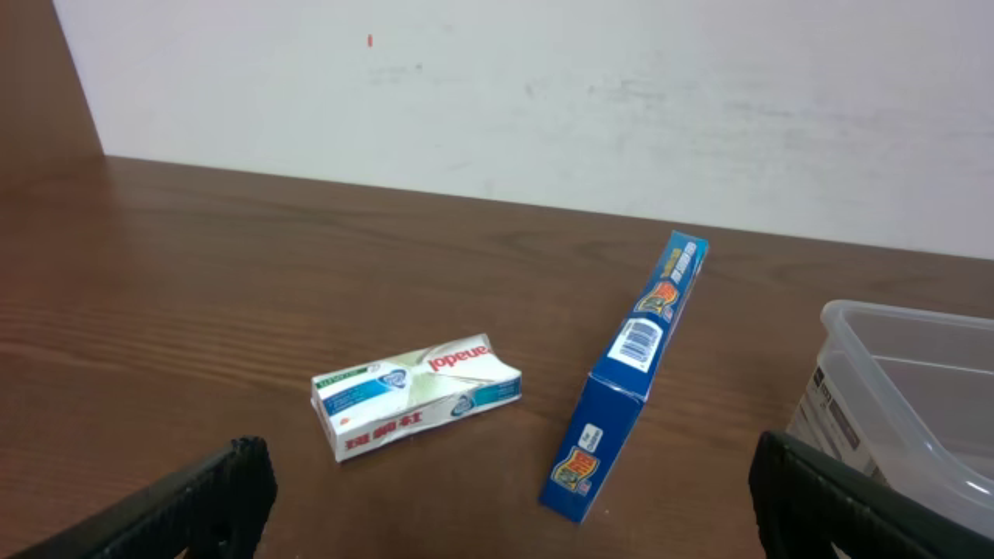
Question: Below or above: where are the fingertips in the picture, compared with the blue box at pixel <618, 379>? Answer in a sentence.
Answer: In the picture, the fingertips are below the blue box at pixel <618, 379>.

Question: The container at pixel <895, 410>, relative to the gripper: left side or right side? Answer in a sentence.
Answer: Aligning the TCP with the container at pixel <895, 410> requires a shift to the right.

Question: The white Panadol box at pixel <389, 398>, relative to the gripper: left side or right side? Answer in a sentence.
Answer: Aligning the TCP with the white Panadol box at pixel <389, 398> requires a shift to the left.

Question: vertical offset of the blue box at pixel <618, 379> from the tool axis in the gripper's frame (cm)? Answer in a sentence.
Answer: The up/down offset of the blue box at pixel <618, 379> from the tool axis, in gripper coordinates, is 5.8 centimetres down.

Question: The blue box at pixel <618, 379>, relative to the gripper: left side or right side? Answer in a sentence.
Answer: Aligning the TCP with the blue box at pixel <618, 379> requires a shift to the right.

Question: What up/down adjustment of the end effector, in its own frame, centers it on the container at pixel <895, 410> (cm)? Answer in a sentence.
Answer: For the arm to point straight at the container at pixel <895, 410>, its up/down shift in the end effector's frame is 7.5 centimetres down.

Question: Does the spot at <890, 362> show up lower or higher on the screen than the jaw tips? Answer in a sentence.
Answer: The spot at <890, 362> is higher in the 2D image.

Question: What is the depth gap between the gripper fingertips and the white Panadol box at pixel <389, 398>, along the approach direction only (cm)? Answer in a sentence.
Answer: The fingertips would draw level with the white Panadol box at pixel <389, 398> after a forward move of 15.6 centimetres.

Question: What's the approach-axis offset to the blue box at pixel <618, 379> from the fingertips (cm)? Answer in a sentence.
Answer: Projected onto the approach axis, the distance from the fingertips to the blue box at pixel <618, 379> comes to 10.1 centimetres.

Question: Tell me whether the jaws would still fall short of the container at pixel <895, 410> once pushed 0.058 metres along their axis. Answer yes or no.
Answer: yes

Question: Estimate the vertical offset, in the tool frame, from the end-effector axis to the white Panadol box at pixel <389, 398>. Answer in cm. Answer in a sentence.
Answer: For the arm to point straight at the white Panadol box at pixel <389, 398>, its up/down shift in the gripper's frame is 11.3 centimetres down.

